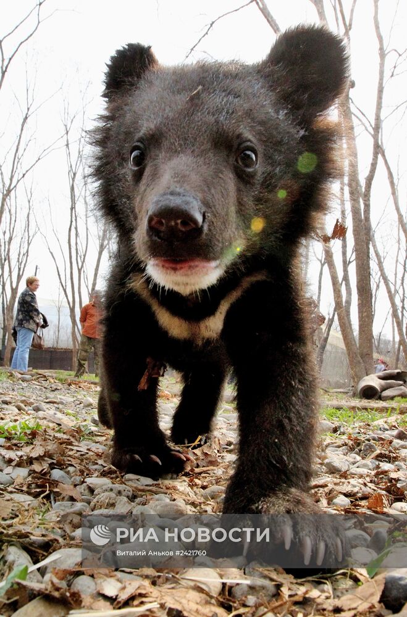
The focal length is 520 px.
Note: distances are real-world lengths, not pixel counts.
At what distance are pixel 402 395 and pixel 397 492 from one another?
27.4ft

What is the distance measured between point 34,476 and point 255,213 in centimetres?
170

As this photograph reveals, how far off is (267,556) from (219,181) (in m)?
1.54

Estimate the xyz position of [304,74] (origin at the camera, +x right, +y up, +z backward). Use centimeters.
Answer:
(59, 137, -305)

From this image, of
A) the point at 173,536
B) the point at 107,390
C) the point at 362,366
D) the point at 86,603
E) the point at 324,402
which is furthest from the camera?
the point at 362,366

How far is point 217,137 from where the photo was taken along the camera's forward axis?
2486mm

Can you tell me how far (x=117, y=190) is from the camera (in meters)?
2.97

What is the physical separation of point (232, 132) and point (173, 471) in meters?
1.83

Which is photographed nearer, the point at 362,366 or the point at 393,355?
the point at 362,366

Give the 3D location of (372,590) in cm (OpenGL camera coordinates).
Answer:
(50, -84, -155)

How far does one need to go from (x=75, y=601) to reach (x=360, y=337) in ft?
35.6

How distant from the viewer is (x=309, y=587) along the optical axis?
1655 mm

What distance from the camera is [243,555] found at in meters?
1.81

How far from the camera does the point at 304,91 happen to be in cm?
307

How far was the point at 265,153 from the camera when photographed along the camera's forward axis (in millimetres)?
2691

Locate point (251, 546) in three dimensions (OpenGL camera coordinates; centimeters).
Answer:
(16, -83, -181)

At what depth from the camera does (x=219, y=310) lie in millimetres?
2793

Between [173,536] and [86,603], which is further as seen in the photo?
[173,536]

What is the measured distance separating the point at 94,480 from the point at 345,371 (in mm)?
39654

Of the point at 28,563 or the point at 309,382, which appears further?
the point at 309,382

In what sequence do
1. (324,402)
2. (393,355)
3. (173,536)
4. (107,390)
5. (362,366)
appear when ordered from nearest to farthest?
1. (173,536)
2. (107,390)
3. (324,402)
4. (362,366)
5. (393,355)

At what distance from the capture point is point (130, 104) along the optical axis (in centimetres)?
307

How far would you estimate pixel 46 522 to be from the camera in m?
1.94
